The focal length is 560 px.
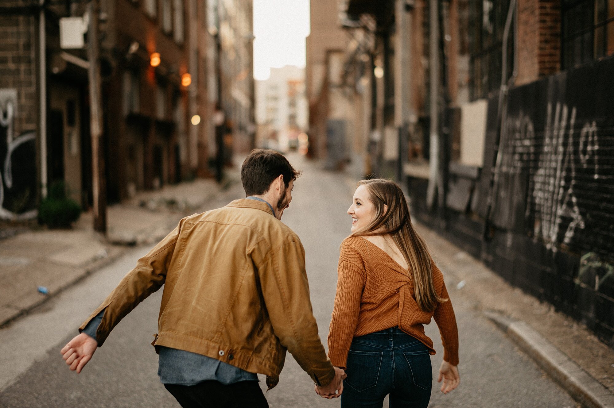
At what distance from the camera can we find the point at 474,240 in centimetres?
934

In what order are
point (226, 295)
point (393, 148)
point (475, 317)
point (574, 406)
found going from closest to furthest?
point (226, 295), point (574, 406), point (475, 317), point (393, 148)

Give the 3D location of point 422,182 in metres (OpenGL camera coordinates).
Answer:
(2.91, 0.55, -14.12)

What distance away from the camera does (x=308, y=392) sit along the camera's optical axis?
4.36 meters

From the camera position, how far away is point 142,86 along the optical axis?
784 inches

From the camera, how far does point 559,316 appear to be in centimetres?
600

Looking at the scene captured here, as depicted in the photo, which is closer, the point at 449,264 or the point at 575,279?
the point at 575,279

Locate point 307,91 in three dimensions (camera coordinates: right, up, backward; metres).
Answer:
(0.06, 15.22, -75.88)

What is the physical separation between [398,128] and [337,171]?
86.4 feet

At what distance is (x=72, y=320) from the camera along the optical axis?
625cm

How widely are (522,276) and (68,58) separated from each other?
1076 centimetres

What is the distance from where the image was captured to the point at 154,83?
2164cm

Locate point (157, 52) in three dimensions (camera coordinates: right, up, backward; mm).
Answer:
(-5920, 6005, -22188)

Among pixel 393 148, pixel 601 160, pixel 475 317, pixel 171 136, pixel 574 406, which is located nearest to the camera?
pixel 574 406

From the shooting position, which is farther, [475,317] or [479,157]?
[479,157]

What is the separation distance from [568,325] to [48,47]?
11495 millimetres

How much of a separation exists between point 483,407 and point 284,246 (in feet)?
8.87

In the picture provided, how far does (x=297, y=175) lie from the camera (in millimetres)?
2742

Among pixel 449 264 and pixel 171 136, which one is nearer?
pixel 449 264

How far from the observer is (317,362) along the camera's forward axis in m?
2.22

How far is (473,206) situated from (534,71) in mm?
2635

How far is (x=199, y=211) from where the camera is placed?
55.6 ft

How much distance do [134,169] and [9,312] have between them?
14.3 m
